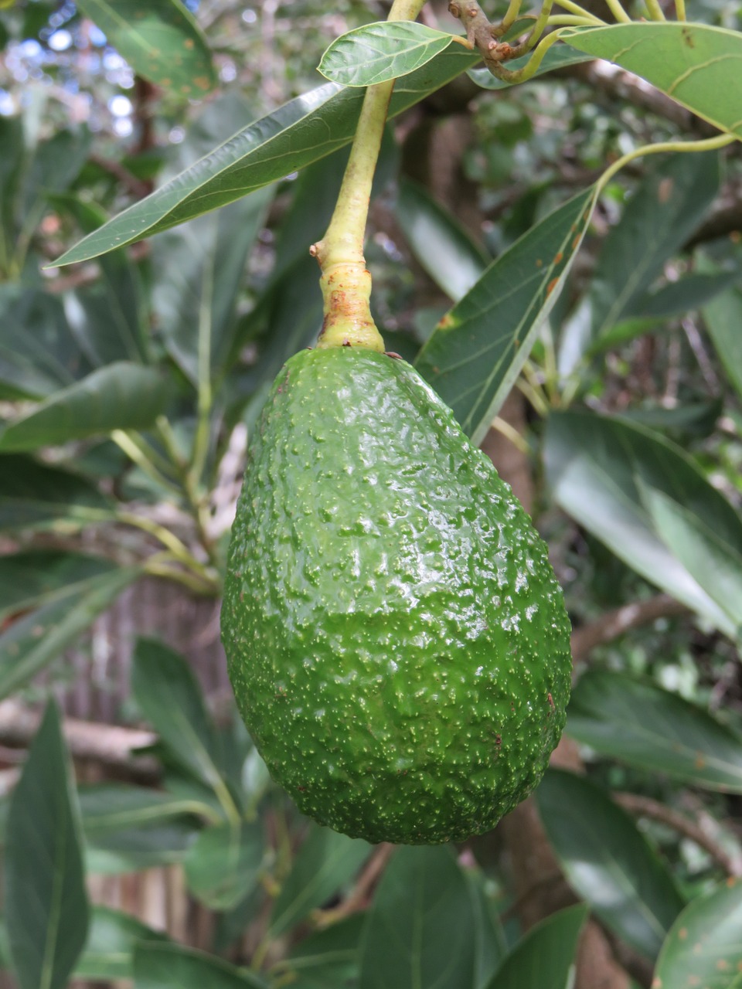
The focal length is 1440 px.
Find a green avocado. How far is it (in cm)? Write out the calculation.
Pixel: (388, 608)
Endpoints: (328, 351), (444, 837)
Size in pixels = sqrt((444 - 328)^2 + (837 - 351)^2) = 500 px
Actual size: about 10.3 cm
Distance from the camera = focal length * actual size / size in pixels = 1440 * 10.3 / 500 = 29.7 cm
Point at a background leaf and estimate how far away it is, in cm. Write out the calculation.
Pixel: (502, 317)
Endpoints: (447, 405), (592, 187)
Size in pixels = sqrt((592 - 447)^2 + (405 - 187)^2) = 262 px
Actual size: about 6.5 cm
Distance from the camera = focal length * actual size / size in pixels = 1440 * 6.5 / 262 = 35.7 cm
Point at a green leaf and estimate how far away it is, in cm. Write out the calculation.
Pixel: (262, 154)
Endpoints: (57, 261), (470, 53)
Size in pixels = sqrt((470 - 57)^2 + (261 - 53)^2) = 462 px
Actual size: about 9.7 cm
Distance from the camera = focal length * actual size / size in pixels = 1440 * 9.7 / 462 = 30.2 cm
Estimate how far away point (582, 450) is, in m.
0.526
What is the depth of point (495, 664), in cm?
29.3
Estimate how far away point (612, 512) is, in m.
0.540
